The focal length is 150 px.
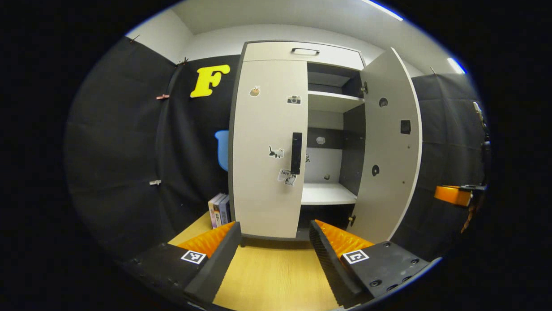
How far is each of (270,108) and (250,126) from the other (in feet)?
0.325

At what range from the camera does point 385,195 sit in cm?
32.4

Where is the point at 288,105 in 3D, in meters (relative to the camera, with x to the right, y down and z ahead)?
(0.045, -0.195, 0.464)

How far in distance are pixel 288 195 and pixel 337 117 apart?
590 millimetres

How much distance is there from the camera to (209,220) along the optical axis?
80.4 cm

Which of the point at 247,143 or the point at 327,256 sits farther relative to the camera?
the point at 247,143

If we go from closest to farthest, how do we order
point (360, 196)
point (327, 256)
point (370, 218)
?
point (327, 256) → point (370, 218) → point (360, 196)

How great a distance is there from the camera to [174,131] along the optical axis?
0.851 metres

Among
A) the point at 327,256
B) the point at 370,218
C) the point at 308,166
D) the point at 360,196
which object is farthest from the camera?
the point at 308,166

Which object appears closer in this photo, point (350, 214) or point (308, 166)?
point (350, 214)

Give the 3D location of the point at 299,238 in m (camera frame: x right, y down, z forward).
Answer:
(0.104, 0.406, 0.520)

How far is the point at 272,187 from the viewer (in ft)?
1.637

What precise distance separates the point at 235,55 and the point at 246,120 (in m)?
0.883

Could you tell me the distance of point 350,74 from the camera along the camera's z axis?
0.478 metres

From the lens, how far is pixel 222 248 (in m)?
0.085

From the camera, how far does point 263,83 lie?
463 millimetres

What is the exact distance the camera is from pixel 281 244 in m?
0.617

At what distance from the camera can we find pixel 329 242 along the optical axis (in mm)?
93

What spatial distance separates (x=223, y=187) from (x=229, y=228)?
0.886 m

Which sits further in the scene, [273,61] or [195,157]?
[195,157]

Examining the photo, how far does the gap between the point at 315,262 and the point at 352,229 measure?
0.801 ft

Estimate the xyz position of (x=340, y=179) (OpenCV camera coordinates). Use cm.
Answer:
(37.2, 15.8, 76.3)

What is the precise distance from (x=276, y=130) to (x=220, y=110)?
1.997 feet
